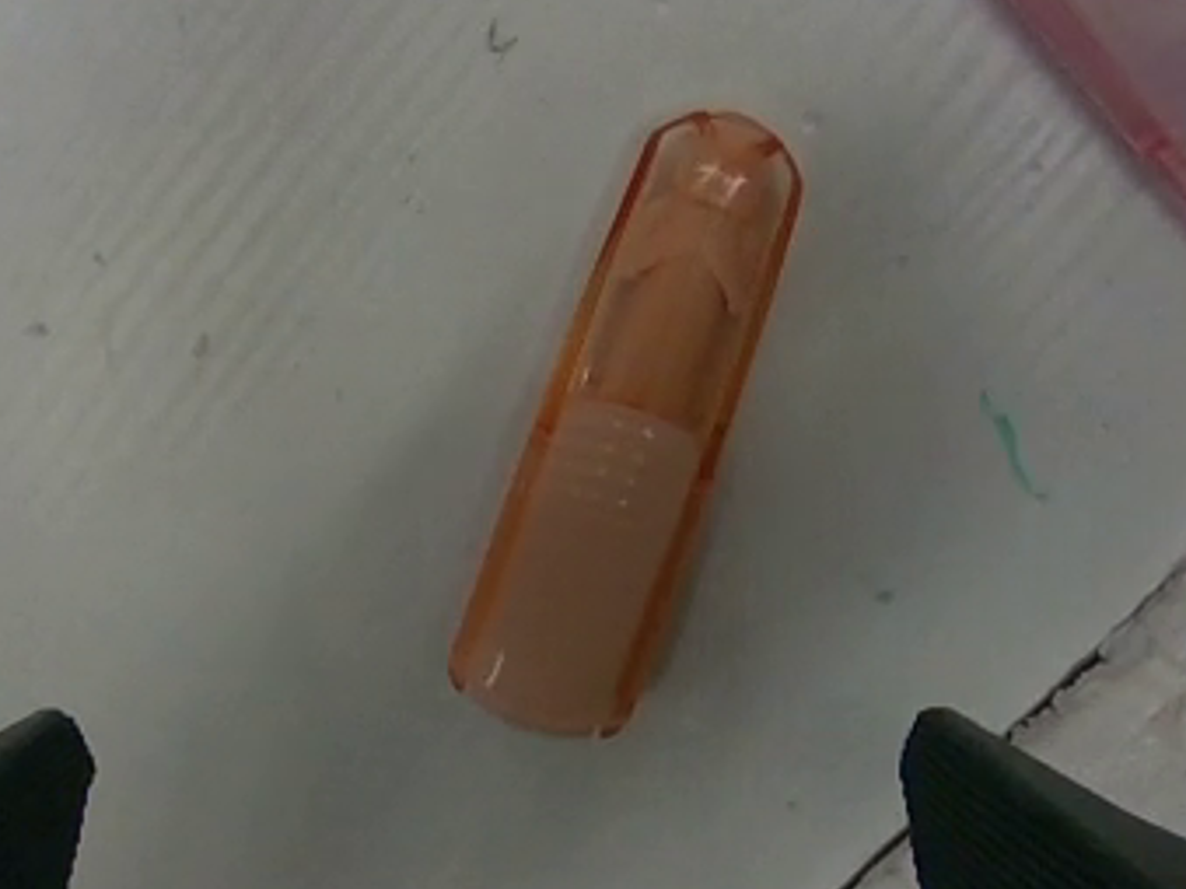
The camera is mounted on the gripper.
Can I get the width of the orange capsule?
=> 23 millimeters or so.
Estimate the camera's range to the orange capsule.
=> About 177 millimeters.
how long is the orange capsule actually, not in the image
=> Roughly 83 millimeters at its longest.
